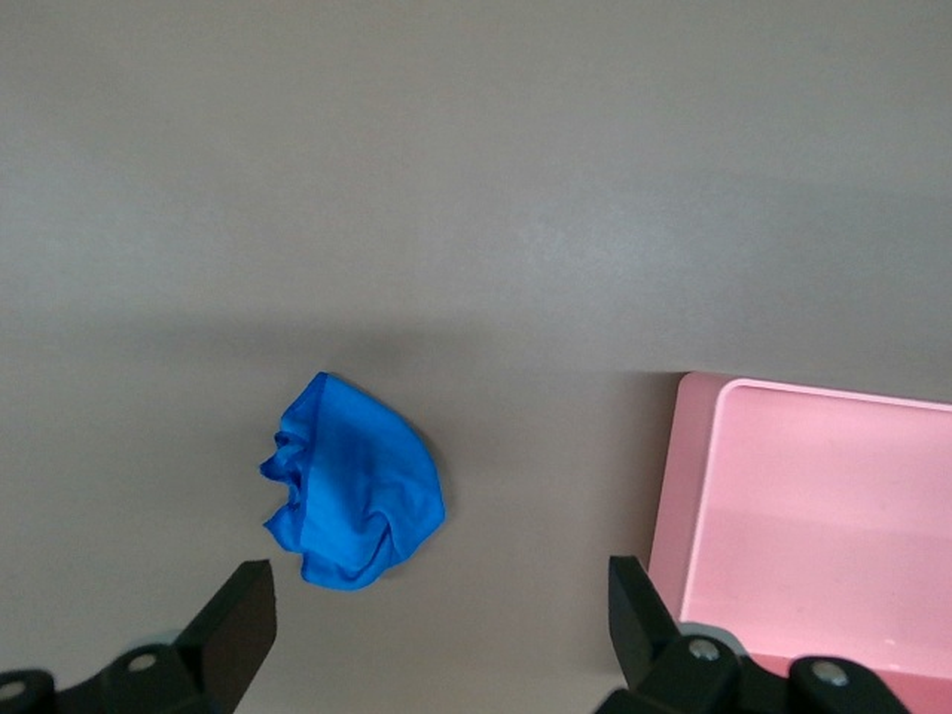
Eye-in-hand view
Q1. Check the distance from my fingertips to the cloth near (354,469).
A1. ~281 mm

Q2. How much farther forward along the tool axis is the pink bin near (805,531) than the fingertips?
A2. ~270 mm

Q3. Give the lateral move that would center the gripper on the pink bin near (805,531).
A3. Right by 269 mm

